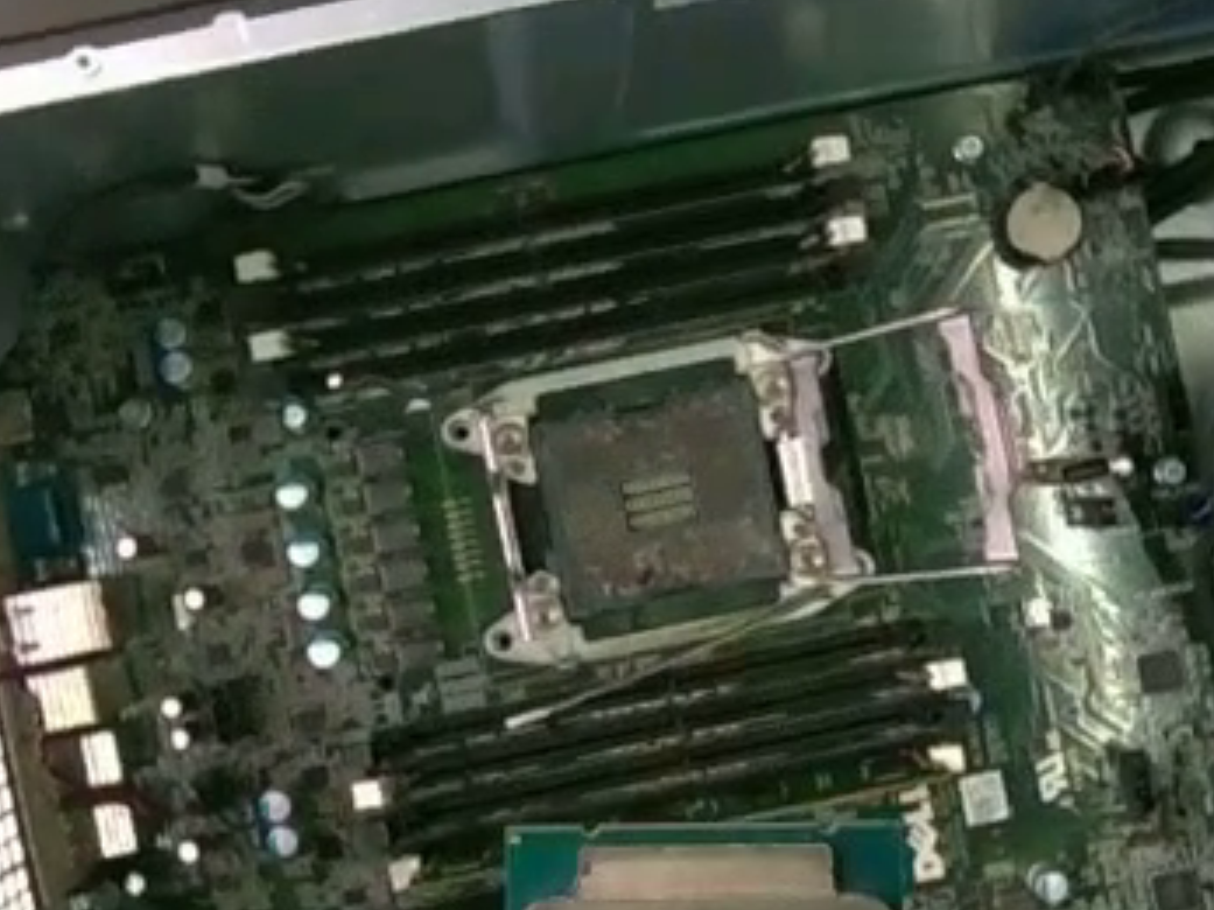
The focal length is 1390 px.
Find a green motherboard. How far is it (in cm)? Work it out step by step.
Position in the image: (722, 474)
Endpoints: (131, 767), (1181, 617)
Apparent span = √((1181 − 131)² + (767 − 617)²) = 1061 px
True span ≈ 27.9 cm
Depth = focal length × true span ÷ apparent span = 1390 × 27.9 ÷ 1061 = 36.6 cm
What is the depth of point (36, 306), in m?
0.361
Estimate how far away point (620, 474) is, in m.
0.363
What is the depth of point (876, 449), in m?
0.368
